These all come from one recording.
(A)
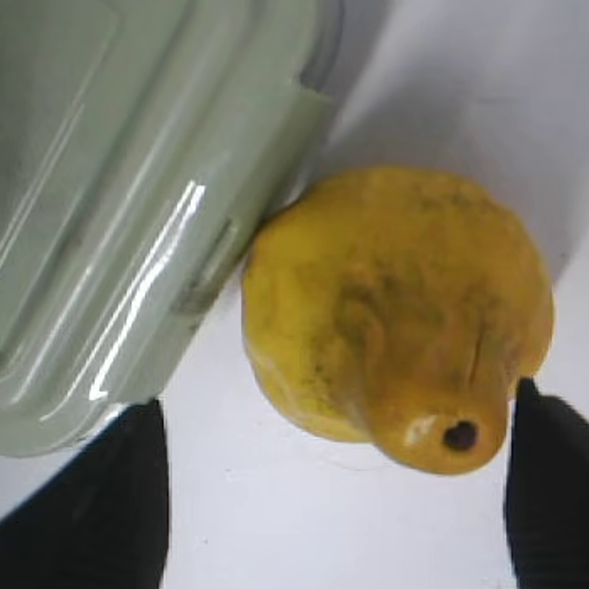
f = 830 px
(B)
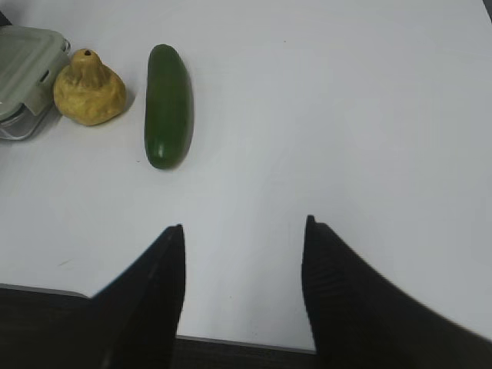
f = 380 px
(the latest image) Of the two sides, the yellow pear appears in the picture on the left.
